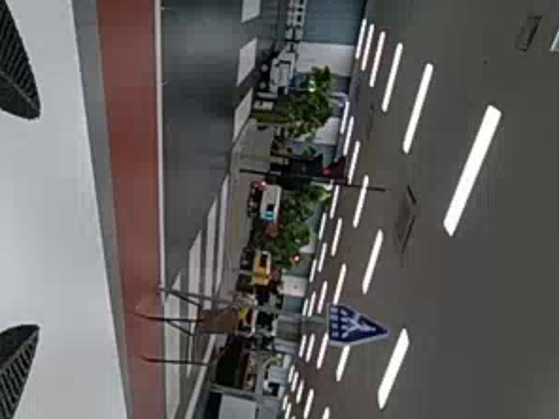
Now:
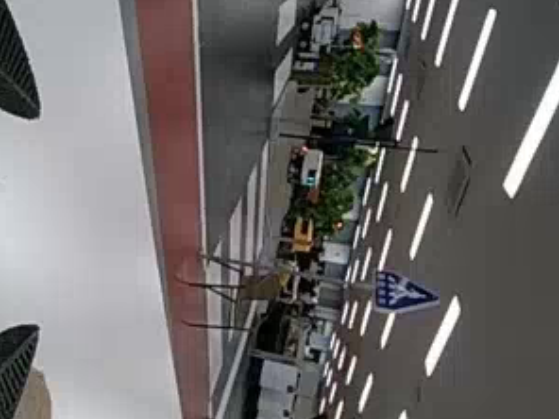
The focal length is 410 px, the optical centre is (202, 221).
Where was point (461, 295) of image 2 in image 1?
[410, 329]
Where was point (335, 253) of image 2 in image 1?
[293, 286]
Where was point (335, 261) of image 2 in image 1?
[293, 294]
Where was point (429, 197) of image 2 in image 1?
[379, 233]
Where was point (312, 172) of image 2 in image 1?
[271, 207]
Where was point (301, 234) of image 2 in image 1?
[259, 268]
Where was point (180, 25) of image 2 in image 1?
[143, 65]
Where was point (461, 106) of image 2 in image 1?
[406, 148]
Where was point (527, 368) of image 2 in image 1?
[470, 398]
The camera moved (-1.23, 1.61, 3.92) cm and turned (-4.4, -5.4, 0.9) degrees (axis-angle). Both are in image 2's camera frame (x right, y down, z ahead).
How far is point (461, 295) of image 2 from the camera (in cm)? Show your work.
Same point in image 1: (410, 329)
Lens distortion: small
With the camera's turn undone = (410, 329) rotated by (4.4, 5.4, -0.9) degrees = (459, 297)
Disparity in x = 459 - 461 = -2 px, too small to triangulate
Estimated depth ≈ 437.0 cm
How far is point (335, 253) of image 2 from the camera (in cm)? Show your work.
Same point in image 1: (293, 286)
Lens distortion: small
With the camera's turn undone = (293, 286) rotated by (4.4, 5.4, -0.9) degrees = (334, 254)
Disparity in x = 334 - 335 = -1 px, too small to triangulate
Estimated depth ≈ 908.2 cm
